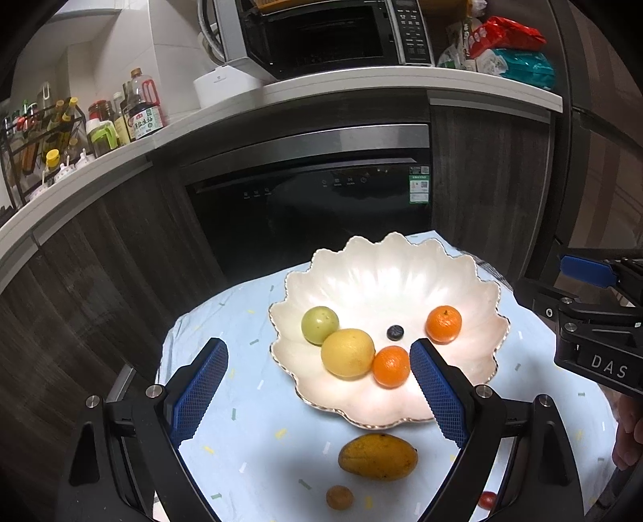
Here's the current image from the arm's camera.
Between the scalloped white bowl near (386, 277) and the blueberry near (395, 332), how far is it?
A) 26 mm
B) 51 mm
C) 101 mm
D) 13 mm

C

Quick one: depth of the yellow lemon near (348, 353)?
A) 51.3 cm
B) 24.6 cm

B

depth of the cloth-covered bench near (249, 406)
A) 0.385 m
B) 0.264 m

B

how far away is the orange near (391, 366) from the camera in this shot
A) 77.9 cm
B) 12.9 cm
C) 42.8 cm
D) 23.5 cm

D

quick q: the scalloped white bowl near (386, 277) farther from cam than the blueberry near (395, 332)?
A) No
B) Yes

B

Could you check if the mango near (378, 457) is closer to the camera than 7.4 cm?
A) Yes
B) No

B

